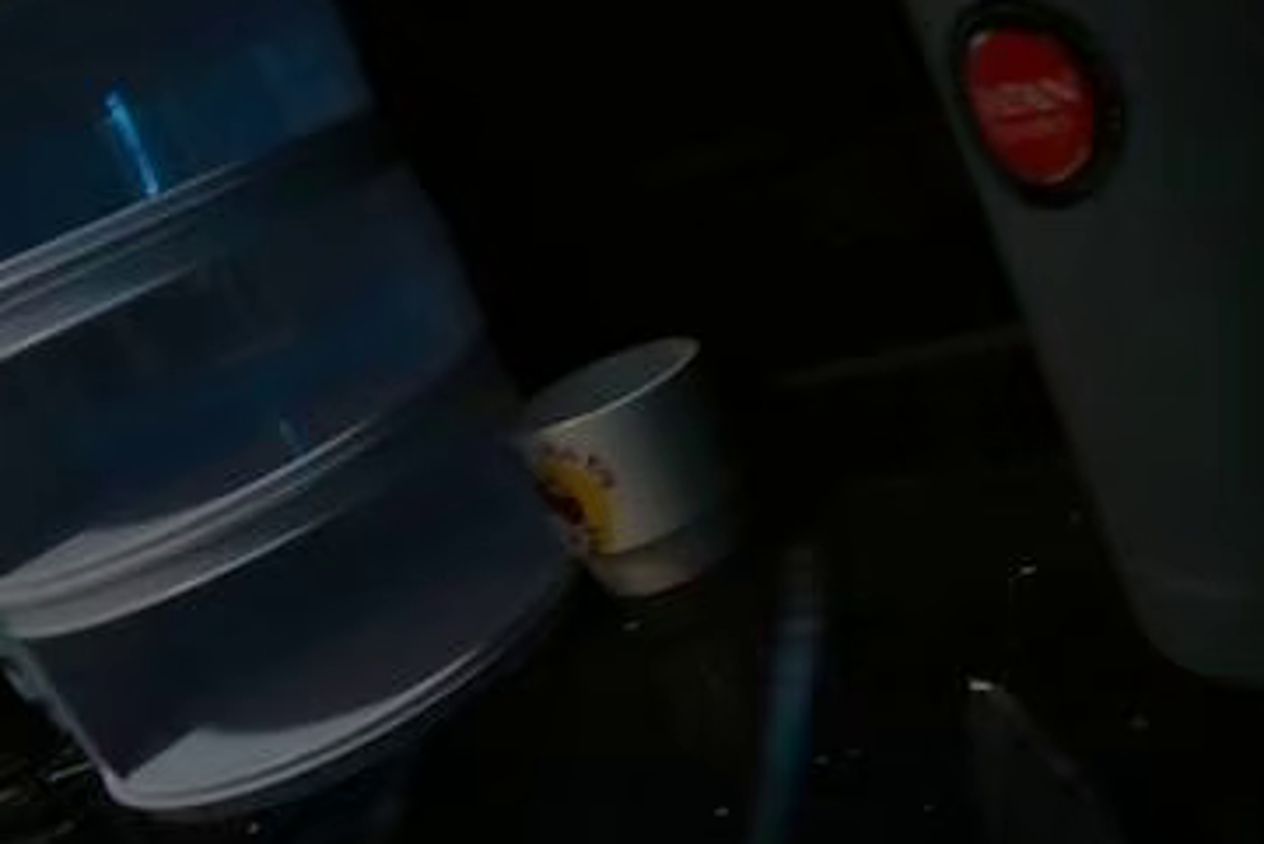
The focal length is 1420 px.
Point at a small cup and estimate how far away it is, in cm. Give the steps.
Pixel: (624, 453)
Edges: (545, 495), (718, 451)
Apparent size = √((718 − 545)² + (495 − 451)²) = 179 px
True size ≈ 6.9 cm
Distance from the camera = focal length × true size ÷ apparent size = 1420 × 6.9 ÷ 179 = 54.7 cm
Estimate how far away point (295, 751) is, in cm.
53.3
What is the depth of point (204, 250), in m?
0.49
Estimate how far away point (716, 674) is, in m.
0.48
